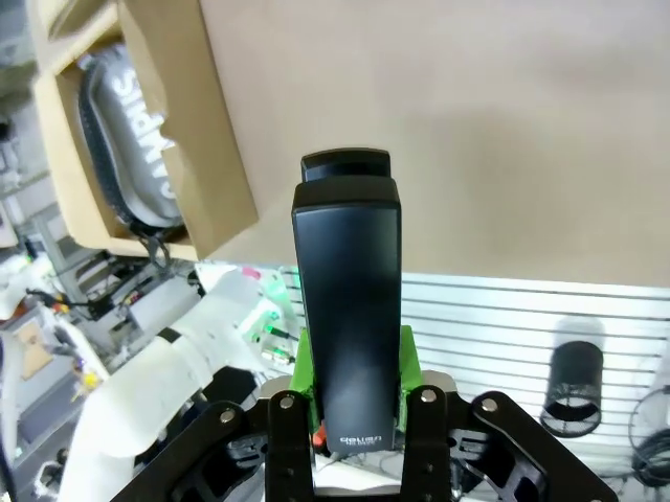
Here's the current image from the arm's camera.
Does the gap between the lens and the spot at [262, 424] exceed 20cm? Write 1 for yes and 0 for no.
0

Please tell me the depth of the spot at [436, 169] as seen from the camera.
26.2cm

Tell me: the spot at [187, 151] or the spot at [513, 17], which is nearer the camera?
the spot at [513, 17]

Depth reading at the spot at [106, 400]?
43.1cm

